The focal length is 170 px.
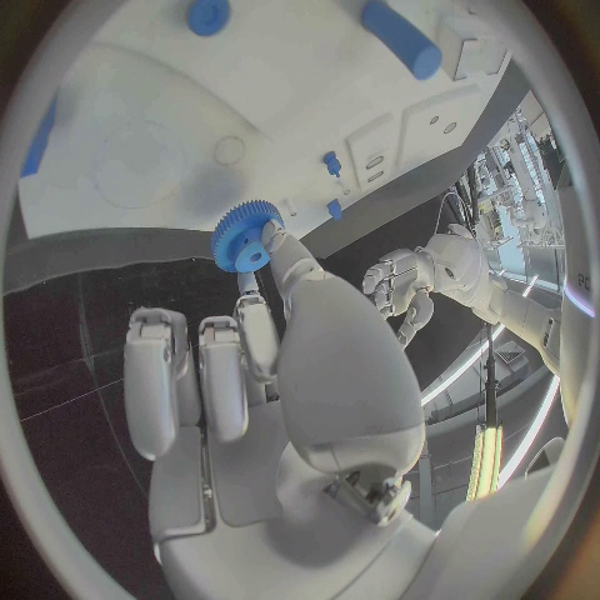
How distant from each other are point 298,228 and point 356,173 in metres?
0.138

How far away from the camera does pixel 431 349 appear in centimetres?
100.3

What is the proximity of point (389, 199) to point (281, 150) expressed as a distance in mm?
335

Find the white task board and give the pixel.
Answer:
(288, 88)

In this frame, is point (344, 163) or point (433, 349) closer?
point (344, 163)

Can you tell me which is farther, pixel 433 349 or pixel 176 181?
pixel 433 349

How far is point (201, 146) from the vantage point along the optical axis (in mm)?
84

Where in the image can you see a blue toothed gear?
[245, 236]

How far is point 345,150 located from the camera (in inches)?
5.75

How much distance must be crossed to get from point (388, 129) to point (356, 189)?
12.0 centimetres

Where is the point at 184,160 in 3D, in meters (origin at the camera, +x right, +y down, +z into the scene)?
(-0.074, -0.075, 0.085)

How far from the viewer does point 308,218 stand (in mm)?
277

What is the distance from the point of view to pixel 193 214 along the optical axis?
5.47 inches

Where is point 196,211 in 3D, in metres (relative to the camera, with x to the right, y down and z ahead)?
(-0.094, -0.068, 0.139)

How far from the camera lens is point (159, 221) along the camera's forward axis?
118 mm

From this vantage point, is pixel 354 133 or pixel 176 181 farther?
pixel 354 133

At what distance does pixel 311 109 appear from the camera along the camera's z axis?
0.289 feet

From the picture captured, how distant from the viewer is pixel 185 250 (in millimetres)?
193

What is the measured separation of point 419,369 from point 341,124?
140.0cm
